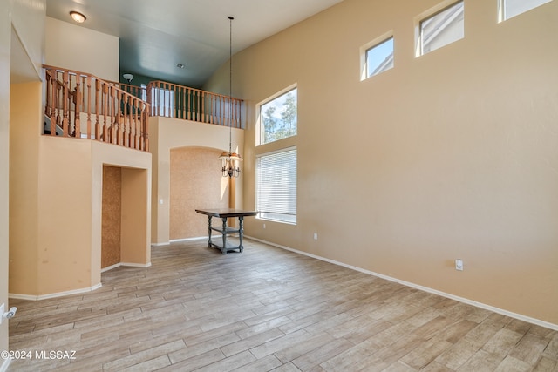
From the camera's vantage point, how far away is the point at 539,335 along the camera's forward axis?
2.45 meters

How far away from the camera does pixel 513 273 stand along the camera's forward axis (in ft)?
9.23

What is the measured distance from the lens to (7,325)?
2047 mm

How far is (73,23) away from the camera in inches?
252

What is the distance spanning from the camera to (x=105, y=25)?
254 inches

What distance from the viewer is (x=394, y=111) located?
3.92 m

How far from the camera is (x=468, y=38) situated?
3.17 m

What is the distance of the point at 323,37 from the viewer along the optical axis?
5.16 meters

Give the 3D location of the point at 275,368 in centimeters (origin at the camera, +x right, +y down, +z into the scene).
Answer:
(-3, 139, 199)

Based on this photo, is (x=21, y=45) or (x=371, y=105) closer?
(x=21, y=45)

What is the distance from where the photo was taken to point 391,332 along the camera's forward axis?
8.21 feet

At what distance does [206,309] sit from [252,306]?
1.73 feet

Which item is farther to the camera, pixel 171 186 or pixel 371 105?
pixel 171 186

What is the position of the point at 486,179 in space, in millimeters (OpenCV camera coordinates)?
(2391, -81, 3014)

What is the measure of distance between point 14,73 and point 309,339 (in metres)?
4.30

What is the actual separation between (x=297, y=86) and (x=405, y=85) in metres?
2.56

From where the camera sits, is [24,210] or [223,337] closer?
[223,337]

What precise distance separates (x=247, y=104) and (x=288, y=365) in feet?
22.6

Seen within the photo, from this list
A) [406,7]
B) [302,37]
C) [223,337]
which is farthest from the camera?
[302,37]

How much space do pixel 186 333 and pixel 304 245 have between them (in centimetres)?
338

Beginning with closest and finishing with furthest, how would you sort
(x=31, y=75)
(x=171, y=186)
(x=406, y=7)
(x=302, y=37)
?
(x=31, y=75), (x=406, y=7), (x=302, y=37), (x=171, y=186)

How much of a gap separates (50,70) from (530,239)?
20.2 ft

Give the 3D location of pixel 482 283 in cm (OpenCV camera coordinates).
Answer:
(236, 113, 303)
